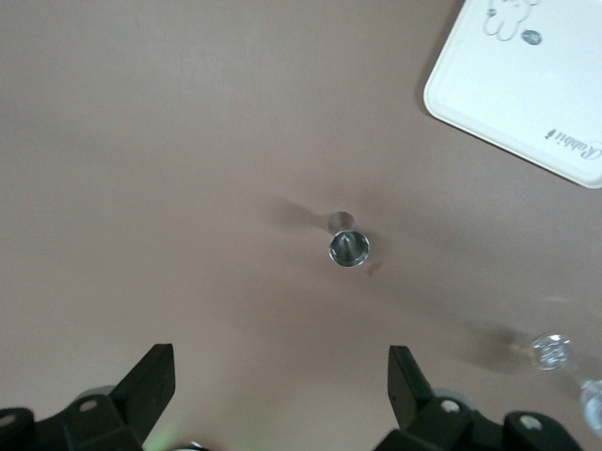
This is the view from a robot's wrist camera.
Input: is pixel 132,437 more distant from the lens than pixel 188,210
Output: No
Input: is pixel 82,351 more distant from the lens than pixel 340,142
Output: Yes
Input: is pixel 323,58 more distant from the lens than pixel 322,266
Output: No
Input: What's the range from the camera to pixel 401,404? Measure in cm. Reply in plain English.
Output: The estimated depth of pixel 401,404 from the camera is 13.4cm.
Input: So how far is pixel 340,142 from pixel 322,266? Measure in cm. Reply in plain English.
Output: The Euclidean distance from pixel 340,142 to pixel 322,266 measures 18.7cm.
